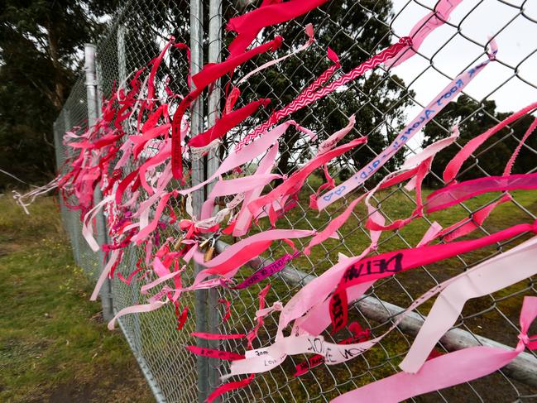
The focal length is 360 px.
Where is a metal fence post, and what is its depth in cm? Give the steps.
Pixel: (96, 195)
Opposite edges: (88, 44), (108, 319)
Size in the image = √((108 - 88)² + (319 - 44)²) = 276 px
Actual size ≈ 190.0 cm
Distance from the camera = focal length · actual size / size in the image = 360 · 190.0 / 276 = 247.8 cm
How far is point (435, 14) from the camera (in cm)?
72.6
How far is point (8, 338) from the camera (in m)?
2.765
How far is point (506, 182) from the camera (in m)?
0.647
